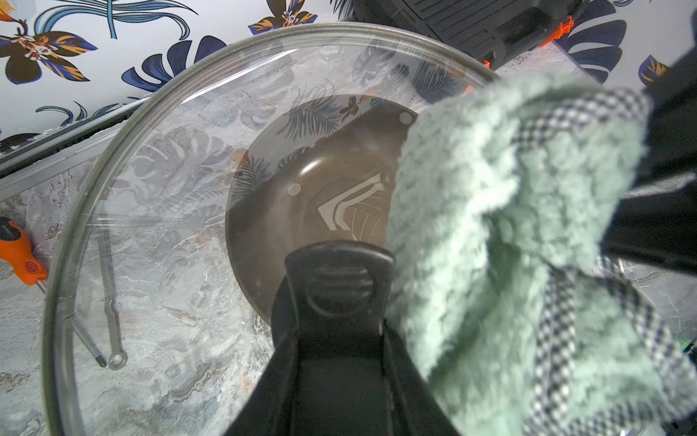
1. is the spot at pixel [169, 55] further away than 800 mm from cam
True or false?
False
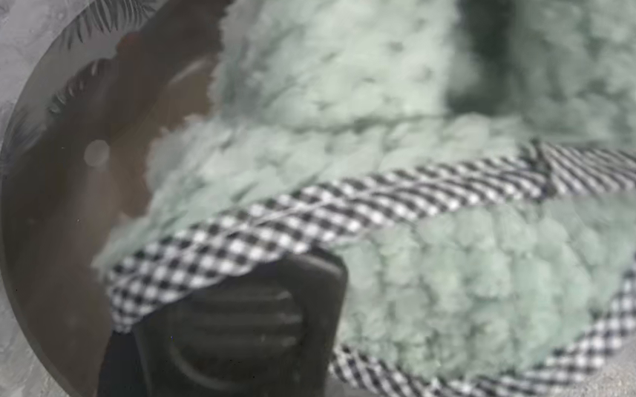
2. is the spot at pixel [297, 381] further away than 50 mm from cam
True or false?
True
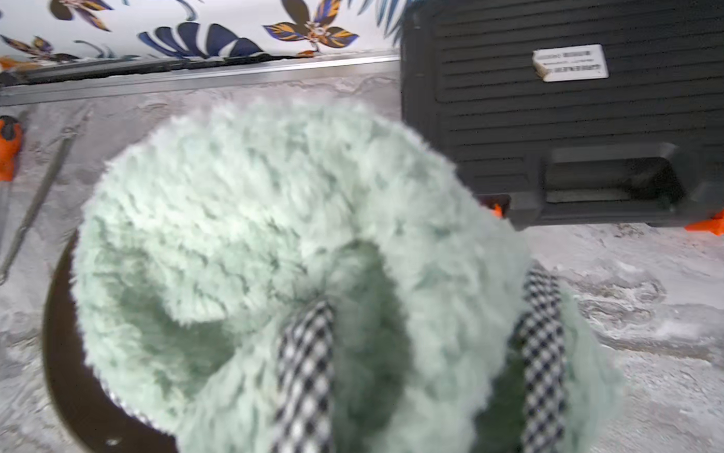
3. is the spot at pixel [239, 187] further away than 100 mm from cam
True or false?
False
